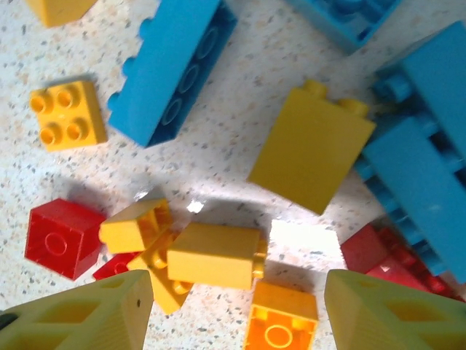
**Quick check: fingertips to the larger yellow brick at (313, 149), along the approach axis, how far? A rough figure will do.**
approx. 3 centimetres

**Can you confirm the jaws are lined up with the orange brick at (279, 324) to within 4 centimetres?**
nope

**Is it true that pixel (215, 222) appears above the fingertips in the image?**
yep

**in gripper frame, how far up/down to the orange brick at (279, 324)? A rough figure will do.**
down 5 centimetres

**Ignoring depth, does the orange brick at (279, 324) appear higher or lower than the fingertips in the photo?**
lower

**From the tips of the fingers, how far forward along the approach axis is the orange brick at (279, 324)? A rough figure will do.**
approx. 2 centimetres

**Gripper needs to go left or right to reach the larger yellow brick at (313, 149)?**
right

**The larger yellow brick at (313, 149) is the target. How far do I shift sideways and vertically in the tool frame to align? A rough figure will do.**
right 3 centimetres / up 4 centimetres

